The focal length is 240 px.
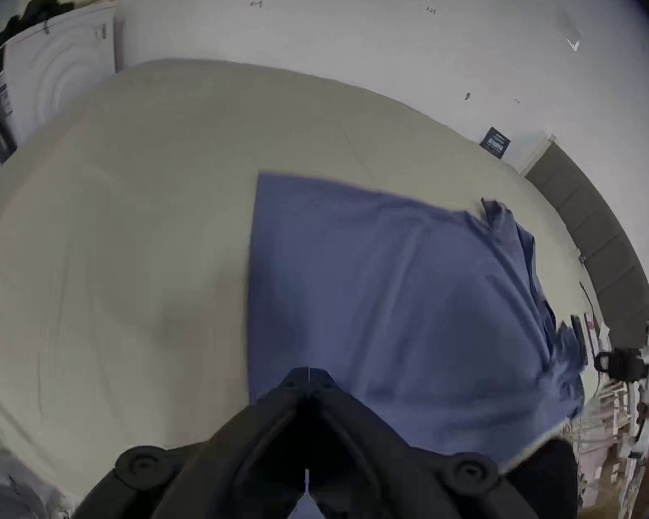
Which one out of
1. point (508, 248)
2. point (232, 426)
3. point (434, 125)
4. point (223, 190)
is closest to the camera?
point (232, 426)

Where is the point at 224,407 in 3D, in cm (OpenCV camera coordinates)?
(-7.5, 11.1, 14.5)

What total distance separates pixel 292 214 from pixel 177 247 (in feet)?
0.43

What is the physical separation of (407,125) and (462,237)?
460mm

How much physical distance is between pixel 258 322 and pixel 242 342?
2.3 centimetres

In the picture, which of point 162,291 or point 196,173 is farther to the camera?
point 196,173

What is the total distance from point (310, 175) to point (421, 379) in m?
0.29

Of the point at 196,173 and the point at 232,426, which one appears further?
the point at 196,173

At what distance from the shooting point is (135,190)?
221 mm

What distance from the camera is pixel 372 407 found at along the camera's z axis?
6.94 inches

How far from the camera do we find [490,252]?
363 mm

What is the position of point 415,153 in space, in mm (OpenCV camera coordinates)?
(211, -247, 493)

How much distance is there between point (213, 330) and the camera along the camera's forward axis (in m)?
0.17

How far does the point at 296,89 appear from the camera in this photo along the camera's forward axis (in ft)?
1.81

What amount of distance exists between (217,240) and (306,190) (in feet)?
0.43

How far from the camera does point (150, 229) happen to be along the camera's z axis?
0.20 meters

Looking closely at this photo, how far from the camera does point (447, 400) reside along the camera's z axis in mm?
198

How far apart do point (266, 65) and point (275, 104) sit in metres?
0.58

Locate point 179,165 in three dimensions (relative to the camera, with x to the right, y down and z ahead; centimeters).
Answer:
(-19.0, -12.8, 26.2)

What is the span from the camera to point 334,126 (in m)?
0.44

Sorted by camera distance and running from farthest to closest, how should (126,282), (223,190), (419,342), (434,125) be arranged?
1. (434,125)
2. (223,190)
3. (419,342)
4. (126,282)

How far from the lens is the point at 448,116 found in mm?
909

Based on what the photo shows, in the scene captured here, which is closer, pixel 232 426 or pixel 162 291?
pixel 232 426
